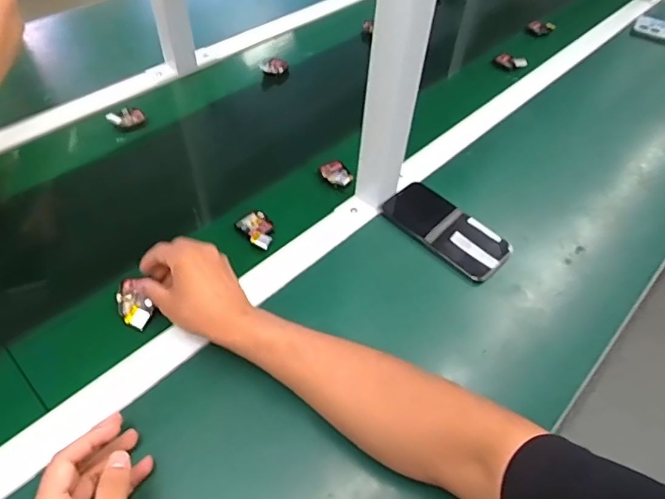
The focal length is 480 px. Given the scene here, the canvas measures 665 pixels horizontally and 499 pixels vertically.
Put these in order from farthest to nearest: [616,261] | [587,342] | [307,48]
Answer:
[307,48]
[616,261]
[587,342]

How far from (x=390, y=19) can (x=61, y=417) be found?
47.2 cm

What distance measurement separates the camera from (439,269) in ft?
1.81

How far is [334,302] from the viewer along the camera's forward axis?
0.57 metres

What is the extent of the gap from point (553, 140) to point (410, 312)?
0.73m

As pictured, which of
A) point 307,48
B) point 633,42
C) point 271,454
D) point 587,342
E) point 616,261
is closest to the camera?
point 271,454

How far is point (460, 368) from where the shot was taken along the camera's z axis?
530 mm

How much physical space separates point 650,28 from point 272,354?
0.94 meters

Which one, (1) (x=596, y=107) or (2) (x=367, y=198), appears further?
(1) (x=596, y=107)

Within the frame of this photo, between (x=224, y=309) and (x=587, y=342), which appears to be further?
(x=587, y=342)

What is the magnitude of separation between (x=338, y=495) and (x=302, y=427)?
0.206 ft

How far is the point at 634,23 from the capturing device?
88.6 cm

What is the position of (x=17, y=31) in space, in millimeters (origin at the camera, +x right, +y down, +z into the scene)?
(-457, -317, 691)

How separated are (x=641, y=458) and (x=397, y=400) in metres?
1.13

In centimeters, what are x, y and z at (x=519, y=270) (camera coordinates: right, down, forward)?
(22.0, 2.5, 56.1)

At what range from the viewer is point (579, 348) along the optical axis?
1.762 ft

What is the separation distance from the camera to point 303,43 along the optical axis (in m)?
0.81

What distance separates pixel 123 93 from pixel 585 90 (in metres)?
0.87

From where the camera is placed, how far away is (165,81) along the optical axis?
776mm

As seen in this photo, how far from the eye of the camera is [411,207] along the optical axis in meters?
0.61

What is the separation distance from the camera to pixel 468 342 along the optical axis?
1.740 ft

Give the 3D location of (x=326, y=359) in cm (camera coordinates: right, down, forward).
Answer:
(-0.5, 9.4, 40.9)

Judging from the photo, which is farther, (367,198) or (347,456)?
(367,198)
